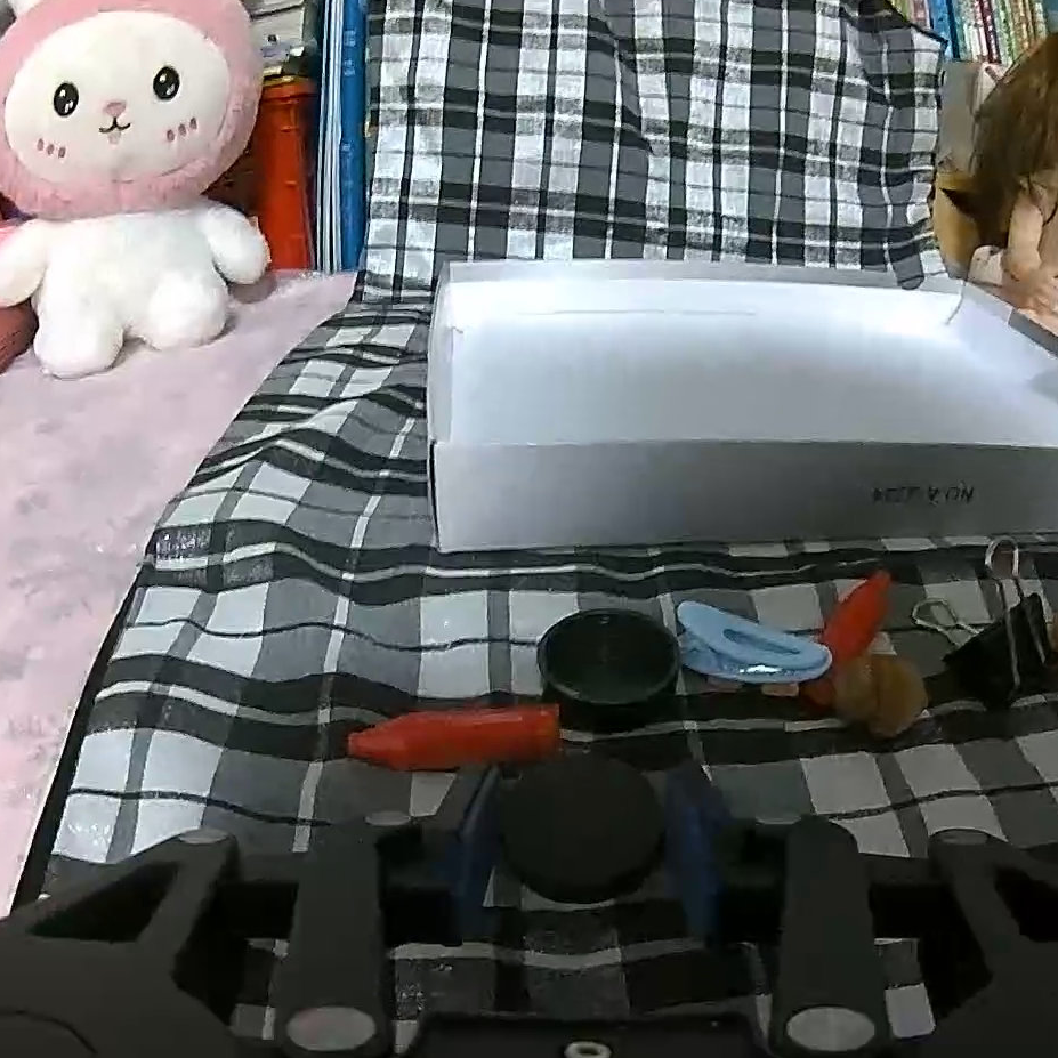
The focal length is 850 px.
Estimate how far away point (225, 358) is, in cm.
40.4
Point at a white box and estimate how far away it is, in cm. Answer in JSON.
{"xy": [821, 497], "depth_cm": 25.3}
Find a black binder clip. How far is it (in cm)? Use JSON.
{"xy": [1003, 648], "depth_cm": 20.2}
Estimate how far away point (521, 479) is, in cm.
23.7
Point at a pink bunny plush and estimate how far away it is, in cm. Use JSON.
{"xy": [119, 143], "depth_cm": 35.5}
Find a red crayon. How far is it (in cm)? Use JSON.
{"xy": [458, 736], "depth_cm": 18.0}
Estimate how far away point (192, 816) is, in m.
0.161
